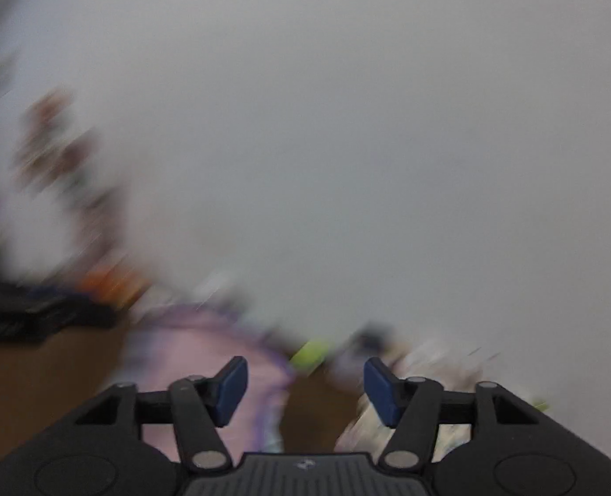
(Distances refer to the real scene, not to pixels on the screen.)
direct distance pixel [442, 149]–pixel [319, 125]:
227 mm
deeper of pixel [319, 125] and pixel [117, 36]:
Pixel [117, 36]
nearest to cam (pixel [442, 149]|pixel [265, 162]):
Pixel [442, 149]
